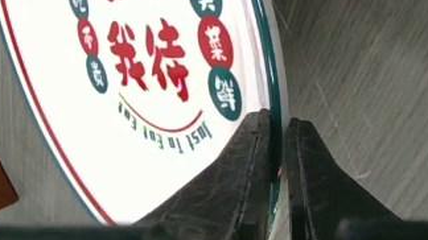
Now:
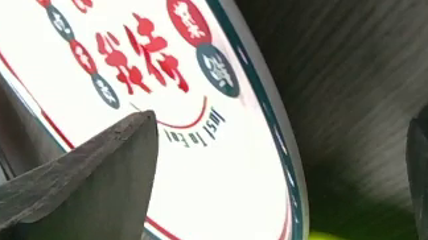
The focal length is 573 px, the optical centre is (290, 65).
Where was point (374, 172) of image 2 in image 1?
out of view
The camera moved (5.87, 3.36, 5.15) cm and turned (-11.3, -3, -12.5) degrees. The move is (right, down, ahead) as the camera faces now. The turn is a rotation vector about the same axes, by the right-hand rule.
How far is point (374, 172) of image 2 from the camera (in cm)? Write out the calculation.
Same point in image 1: out of view, so can't triangulate
Estimated depth ≈ 17.0 cm
